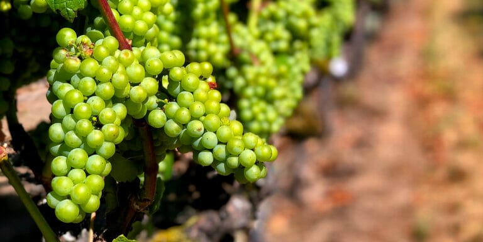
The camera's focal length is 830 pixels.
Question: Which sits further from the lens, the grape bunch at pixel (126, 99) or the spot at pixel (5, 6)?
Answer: The spot at pixel (5, 6), by depth.

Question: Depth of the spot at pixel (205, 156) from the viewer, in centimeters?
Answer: Estimated at 60.0 centimeters.

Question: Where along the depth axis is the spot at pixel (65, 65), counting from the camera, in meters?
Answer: The camera is 0.576 meters from the spot at pixel (65, 65).

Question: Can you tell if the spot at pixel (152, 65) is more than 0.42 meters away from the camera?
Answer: Yes.

